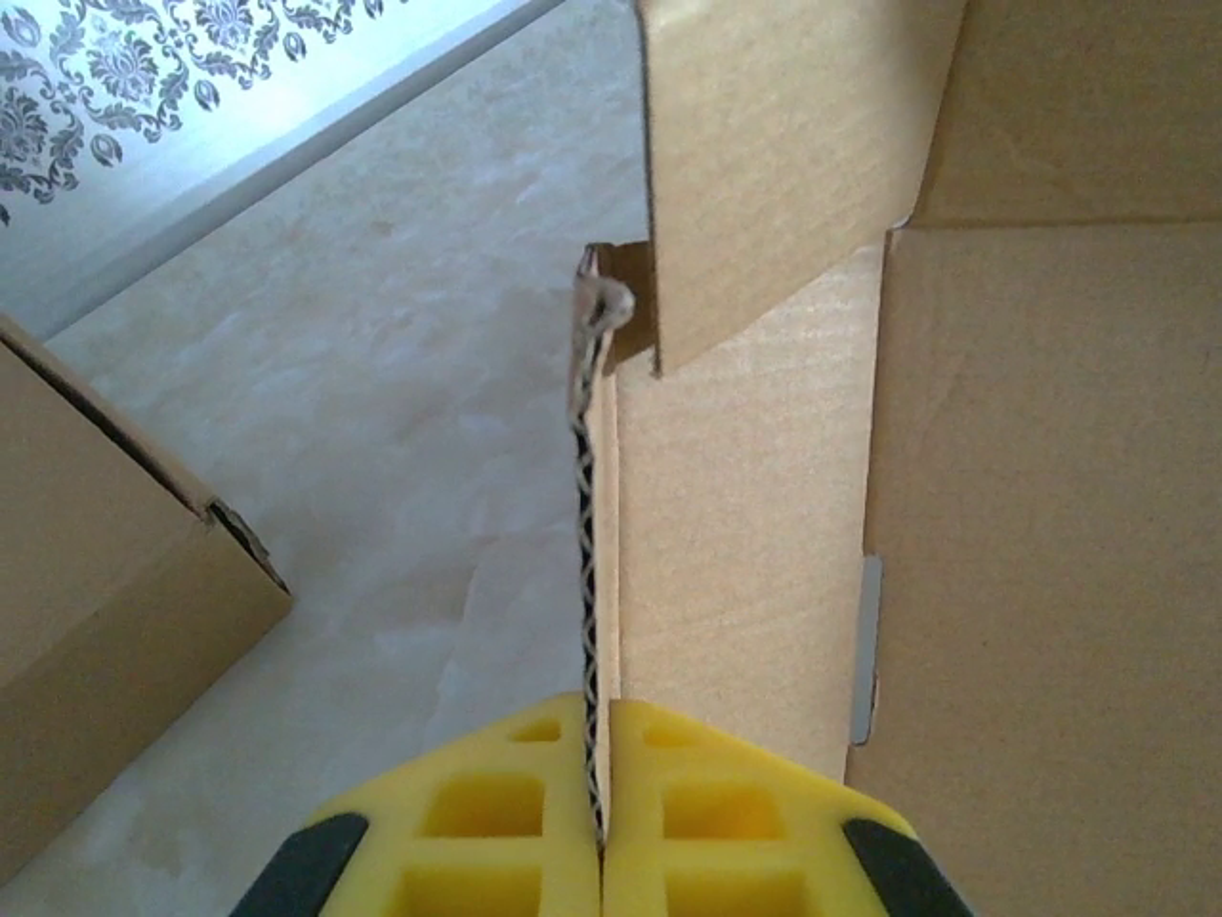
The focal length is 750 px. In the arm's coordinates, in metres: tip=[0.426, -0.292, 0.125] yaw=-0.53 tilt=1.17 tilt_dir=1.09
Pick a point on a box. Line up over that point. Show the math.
Box: at (138, 587)
Spot straight below the gripper: (653, 910)
Gap right in the image ≈ -0.126 m
Gap up in the image ≈ 0.065 m
Image right, in the arm's axes = (cos(yaw), sin(yaw)) = (cos(-0.53), sin(-0.53)) = (0.863, -0.506)
Image up, in the arm's axes = (-sin(yaw), cos(yaw)) = (0.506, 0.863)
Move = gap right × image right + gap up × image up = -0.126 × (0.863, -0.506) + 0.065 × (0.506, 0.863) = (-0.076, 0.120) m
Goal = tip + move = (0.426, -0.292) + (-0.076, 0.120) = (0.350, -0.172) m
Length of the move = √((-0.076)² + 0.120²) = 0.142 m
Lined up to begin with (within 0.02 m)? 0.142 ≥ 0.02, so no
